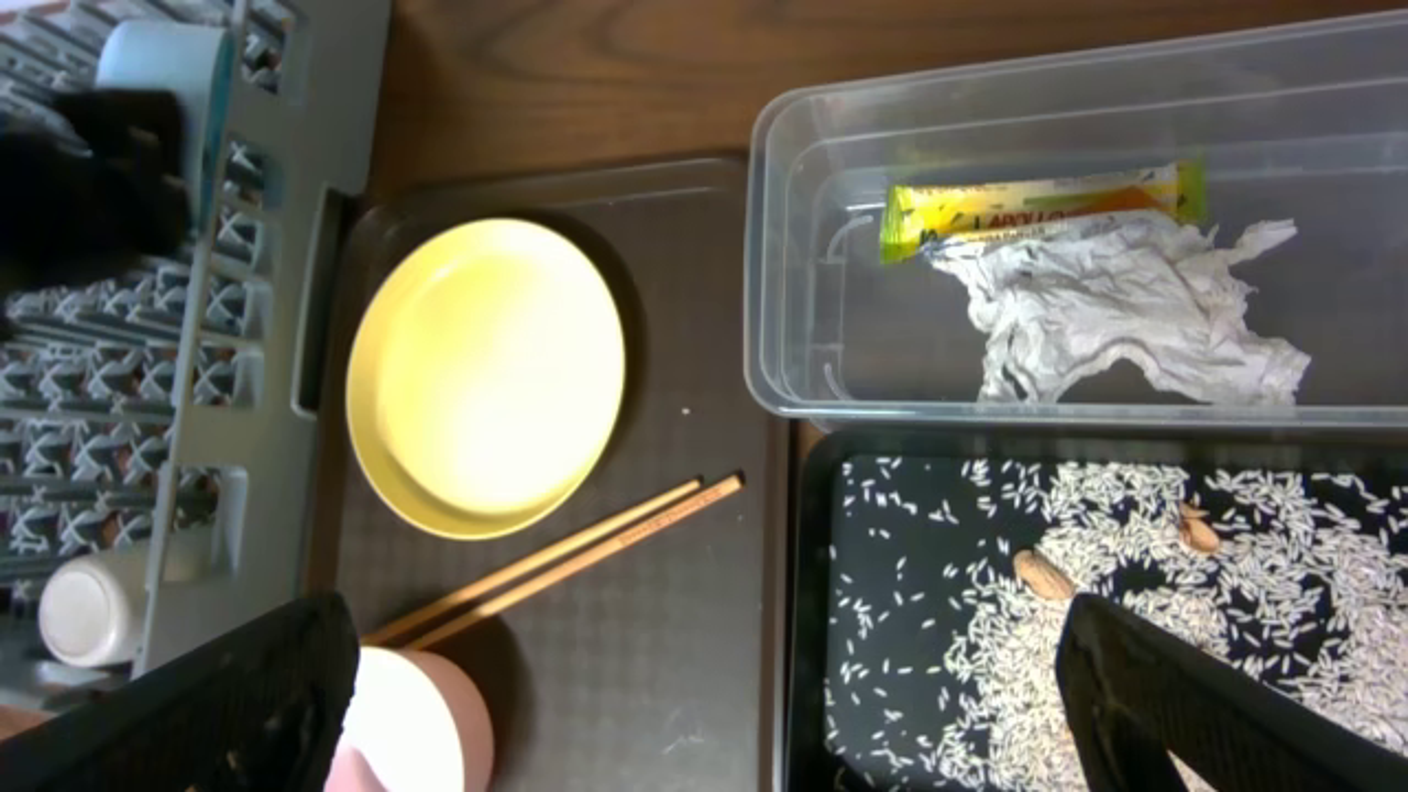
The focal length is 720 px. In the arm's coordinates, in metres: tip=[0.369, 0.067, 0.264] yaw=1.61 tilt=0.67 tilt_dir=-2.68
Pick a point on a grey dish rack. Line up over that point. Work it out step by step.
Grey dish rack: pixel (192, 361)
Spot straight below the gripper: (873, 558)
Gap right in the picture ≈ -0.341 m
Gap up in the picture ≈ 0.098 m
Picture right, in the arm's axes = (cos(yaw), sin(yaw)) = (cos(1.61), sin(1.61)) = (-0.039, 0.999)
Picture up, in the arm's axes = (-sin(yaw), cos(yaw)) = (-0.999, -0.039)
Move = gap right × picture right + gap up × picture up = -0.341 × (-0.039, 0.999) + 0.098 × (-0.999, -0.039) = (-0.085, -0.344) m
Goal = tip + move = (0.369, 0.067) + (-0.085, -0.344) = (0.284, -0.277) m
Length of the move = √((-0.085)² + (-0.344)²) = 0.354 m
Lined up to begin with (within 0.02 m)? 0.354 ≥ 0.02, so no
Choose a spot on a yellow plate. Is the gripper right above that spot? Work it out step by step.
Yellow plate: pixel (487, 370)
Spot straight below the gripper: (873, 558)
Gap right in the picture ≈ -0.221 m
Gap up in the picture ≈ 0.105 m
Picture right, in the arm's axes = (cos(yaw), sin(yaw)) = (cos(1.61), sin(1.61)) = (-0.039, 0.999)
Picture up, in the arm's axes = (-sin(yaw), cos(yaw)) = (-0.999, -0.039)
Move = gap right × picture right + gap up × picture up = -0.221 × (-0.039, 0.999) + 0.105 × (-0.999, -0.039) = (-0.096, -0.225) m
Goal = tip + move = (0.369, 0.067) + (-0.096, -0.225) = (0.273, -0.158) m
Length of the move = √((-0.096)² + (-0.225)²) = 0.245 m
Lined up (within 0.02 m)? 0.245 ≥ 0.02, so no
